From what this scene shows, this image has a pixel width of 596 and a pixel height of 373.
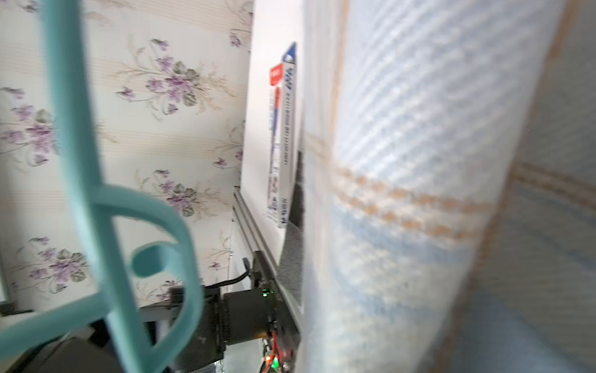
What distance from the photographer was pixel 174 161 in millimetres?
648

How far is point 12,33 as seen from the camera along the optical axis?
0.521m

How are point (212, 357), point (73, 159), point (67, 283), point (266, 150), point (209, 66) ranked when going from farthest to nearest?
point (67, 283)
point (209, 66)
point (266, 150)
point (212, 357)
point (73, 159)

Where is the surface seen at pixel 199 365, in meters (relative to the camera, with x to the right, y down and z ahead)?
(-0.110, 0.194, 0.368)

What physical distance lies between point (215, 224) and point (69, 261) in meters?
0.259

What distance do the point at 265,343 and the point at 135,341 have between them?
1.347ft

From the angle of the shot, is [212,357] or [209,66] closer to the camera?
[212,357]

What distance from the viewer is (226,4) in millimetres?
580

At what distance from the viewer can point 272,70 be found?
1.326 feet

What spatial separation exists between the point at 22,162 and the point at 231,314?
16.86 inches

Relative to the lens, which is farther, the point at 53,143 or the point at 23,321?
the point at 53,143

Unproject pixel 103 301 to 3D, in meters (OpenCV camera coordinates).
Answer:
(-0.052, 0.030, 0.092)

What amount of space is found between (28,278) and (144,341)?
696 mm

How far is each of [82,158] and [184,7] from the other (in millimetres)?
566

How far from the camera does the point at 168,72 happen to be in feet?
1.947

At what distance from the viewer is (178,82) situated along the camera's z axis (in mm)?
602

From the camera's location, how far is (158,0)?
0.554 metres

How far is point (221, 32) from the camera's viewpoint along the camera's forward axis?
593 mm

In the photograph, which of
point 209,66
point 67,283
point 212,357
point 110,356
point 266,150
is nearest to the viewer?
point 110,356

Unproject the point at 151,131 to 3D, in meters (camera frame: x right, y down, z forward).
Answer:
(-0.255, -0.089, 0.618)

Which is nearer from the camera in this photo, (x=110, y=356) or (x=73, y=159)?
(x=73, y=159)

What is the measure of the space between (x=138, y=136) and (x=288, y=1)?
36.7 cm

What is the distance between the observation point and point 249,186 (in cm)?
57.2
